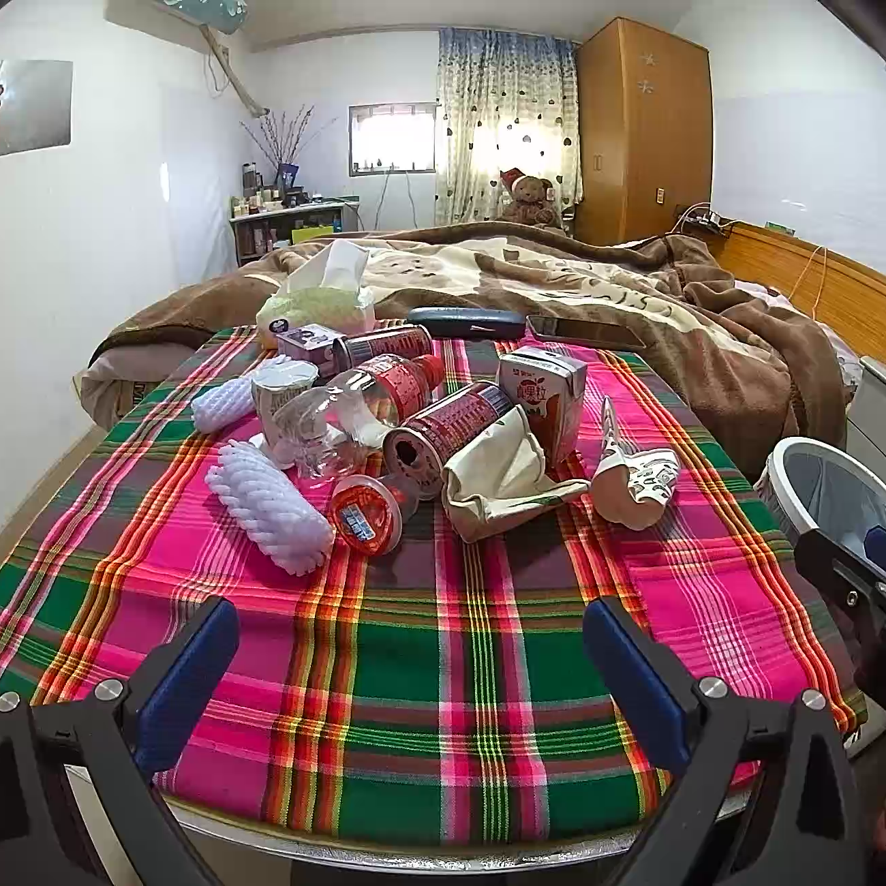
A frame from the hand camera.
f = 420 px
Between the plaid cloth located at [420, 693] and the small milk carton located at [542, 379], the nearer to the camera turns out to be the plaid cloth.
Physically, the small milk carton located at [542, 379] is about 7 centimeters in length.
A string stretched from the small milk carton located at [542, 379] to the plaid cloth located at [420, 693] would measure 19 centimeters.
